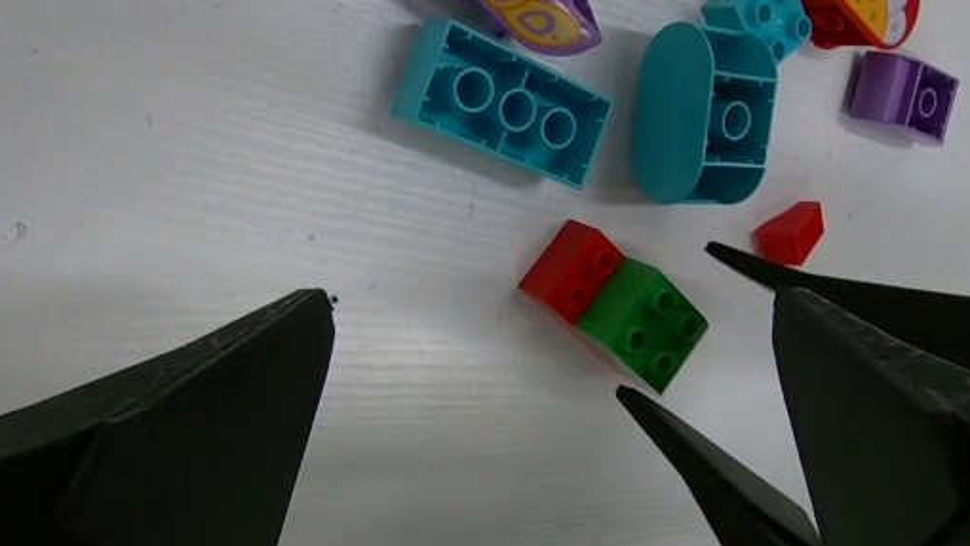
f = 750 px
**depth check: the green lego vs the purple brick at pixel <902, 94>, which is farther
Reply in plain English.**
Of the green lego and the purple brick at pixel <902, 94>, the more remote from the camera is the purple brick.

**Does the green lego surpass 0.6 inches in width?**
Yes.

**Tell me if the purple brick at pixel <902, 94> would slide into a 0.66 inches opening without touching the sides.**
No.

